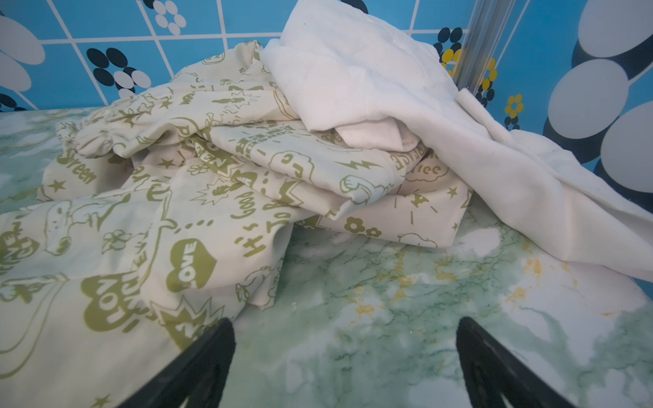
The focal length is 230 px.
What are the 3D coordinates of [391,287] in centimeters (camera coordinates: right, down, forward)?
(5.1, 6.0, 17.5)

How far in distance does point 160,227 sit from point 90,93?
1.382 ft

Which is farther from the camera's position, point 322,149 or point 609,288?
point 609,288

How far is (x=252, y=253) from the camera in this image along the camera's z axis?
0.121m

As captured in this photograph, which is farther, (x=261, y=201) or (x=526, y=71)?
(x=526, y=71)

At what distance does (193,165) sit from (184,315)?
0.103 metres

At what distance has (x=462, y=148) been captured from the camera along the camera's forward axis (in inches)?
5.82

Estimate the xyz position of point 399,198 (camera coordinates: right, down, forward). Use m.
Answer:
(0.055, -0.004, 0.166)

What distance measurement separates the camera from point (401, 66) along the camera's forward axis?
19.6 centimetres

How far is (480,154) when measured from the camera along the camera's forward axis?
0.485 ft

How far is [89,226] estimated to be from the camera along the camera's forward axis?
142 millimetres

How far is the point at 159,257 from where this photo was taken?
12.2 cm

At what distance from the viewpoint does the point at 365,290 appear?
0.175 m

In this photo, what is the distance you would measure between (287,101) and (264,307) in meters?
0.149

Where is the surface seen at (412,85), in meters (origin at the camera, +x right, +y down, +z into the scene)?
(0.074, -0.095, 0.191)

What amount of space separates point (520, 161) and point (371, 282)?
0.133 meters

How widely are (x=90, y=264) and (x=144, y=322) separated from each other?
39 millimetres

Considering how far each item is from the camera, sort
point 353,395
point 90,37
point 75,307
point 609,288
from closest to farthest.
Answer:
1. point 75,307
2. point 353,395
3. point 609,288
4. point 90,37

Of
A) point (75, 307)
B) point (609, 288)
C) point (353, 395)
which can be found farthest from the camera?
point (609, 288)

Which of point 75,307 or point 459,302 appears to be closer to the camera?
point 75,307

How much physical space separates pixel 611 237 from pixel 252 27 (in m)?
0.458

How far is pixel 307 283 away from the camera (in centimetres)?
18.0

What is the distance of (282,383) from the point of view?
0.144 meters
